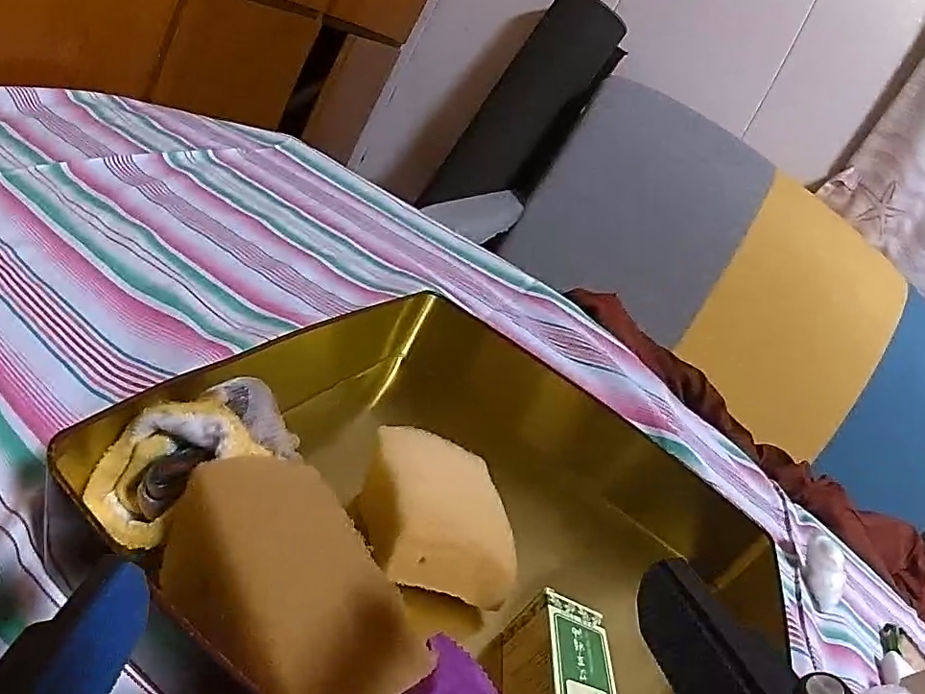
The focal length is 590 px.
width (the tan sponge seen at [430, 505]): 0.065 m.
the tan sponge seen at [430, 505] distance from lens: 0.222 m.
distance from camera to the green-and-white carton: 0.181 m.
